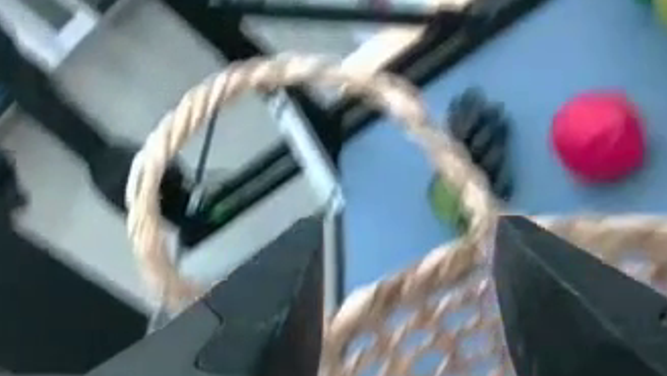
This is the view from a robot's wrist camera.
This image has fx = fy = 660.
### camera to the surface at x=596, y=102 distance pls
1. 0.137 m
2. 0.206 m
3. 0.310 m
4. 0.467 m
4

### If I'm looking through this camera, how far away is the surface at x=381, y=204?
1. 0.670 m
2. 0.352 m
1

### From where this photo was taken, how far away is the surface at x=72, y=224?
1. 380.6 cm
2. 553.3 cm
1

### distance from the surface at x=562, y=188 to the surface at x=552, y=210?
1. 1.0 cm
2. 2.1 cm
2

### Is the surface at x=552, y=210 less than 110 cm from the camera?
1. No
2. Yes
2

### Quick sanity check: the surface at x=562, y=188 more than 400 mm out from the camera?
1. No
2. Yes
2

